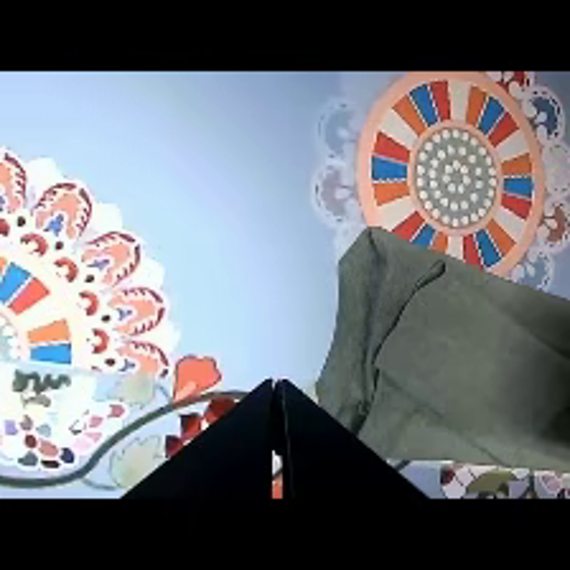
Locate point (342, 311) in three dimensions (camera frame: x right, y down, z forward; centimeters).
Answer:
(7.0, 1.5, 56.3)

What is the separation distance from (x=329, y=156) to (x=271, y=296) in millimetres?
140

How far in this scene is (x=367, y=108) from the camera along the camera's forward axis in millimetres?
572

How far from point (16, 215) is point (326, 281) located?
0.877ft

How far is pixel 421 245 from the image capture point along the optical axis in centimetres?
59.3

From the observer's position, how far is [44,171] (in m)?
0.478

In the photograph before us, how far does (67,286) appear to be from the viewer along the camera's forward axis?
1.587 ft

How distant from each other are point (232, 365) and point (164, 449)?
9.0cm

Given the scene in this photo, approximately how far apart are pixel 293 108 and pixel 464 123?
18.3 cm

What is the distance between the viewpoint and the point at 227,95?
0.526m

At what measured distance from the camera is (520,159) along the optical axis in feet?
2.071

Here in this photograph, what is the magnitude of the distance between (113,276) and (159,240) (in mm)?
48

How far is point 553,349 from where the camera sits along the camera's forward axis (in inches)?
24.75

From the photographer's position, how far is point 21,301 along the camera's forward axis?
47.3 cm

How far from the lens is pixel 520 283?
2.025 feet

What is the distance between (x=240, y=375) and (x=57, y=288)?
168mm

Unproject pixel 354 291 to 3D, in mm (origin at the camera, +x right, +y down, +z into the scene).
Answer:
(82, -4, 567)

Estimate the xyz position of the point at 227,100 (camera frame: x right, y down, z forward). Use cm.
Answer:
(-3.3, -16.8, 52.6)
